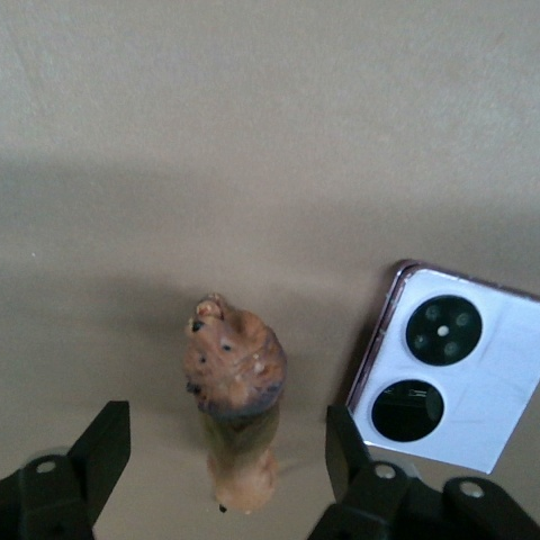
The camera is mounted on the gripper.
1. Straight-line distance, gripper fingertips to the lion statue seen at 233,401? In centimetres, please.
3.9 cm
